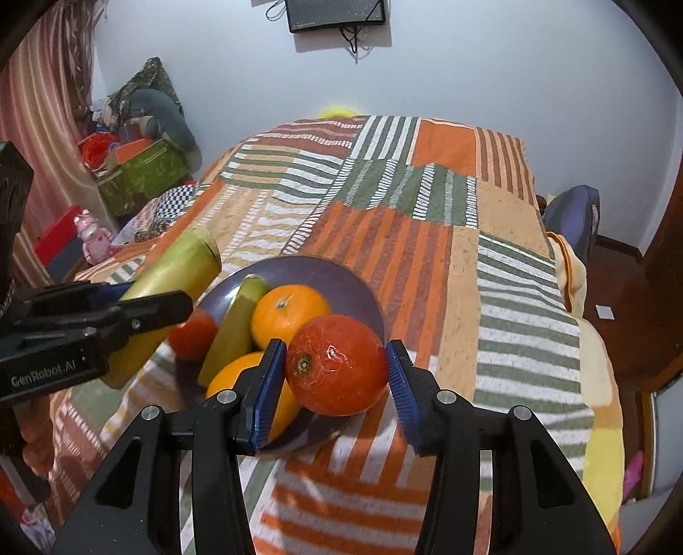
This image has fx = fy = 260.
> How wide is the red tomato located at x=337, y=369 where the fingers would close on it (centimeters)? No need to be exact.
roughly 4 centimeters
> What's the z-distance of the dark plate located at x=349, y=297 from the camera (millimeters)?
roughly 230 millimeters
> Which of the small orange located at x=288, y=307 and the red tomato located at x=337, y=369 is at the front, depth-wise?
the red tomato
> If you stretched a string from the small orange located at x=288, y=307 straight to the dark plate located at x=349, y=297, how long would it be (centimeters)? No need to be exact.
roughly 6 centimeters
